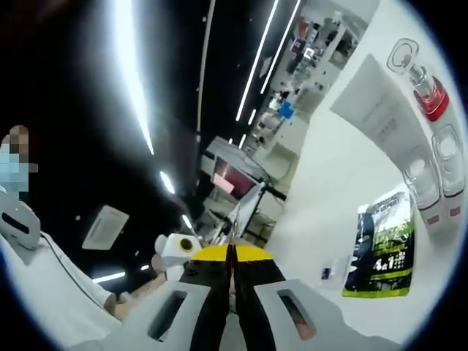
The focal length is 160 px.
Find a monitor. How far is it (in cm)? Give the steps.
Position in the image: (228, 178)
Edge pixels: (214, 168), (247, 191)
Apparent size = √((247 - 214)² + (191 - 168)²) = 40 px
Actual size ≈ 20.9 cm
Distance = focal length · actual size / apparent size = 160 · 20.9 / 40 = 83.6 cm
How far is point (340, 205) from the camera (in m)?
0.279
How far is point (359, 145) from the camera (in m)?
0.291
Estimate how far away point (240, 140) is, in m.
5.560
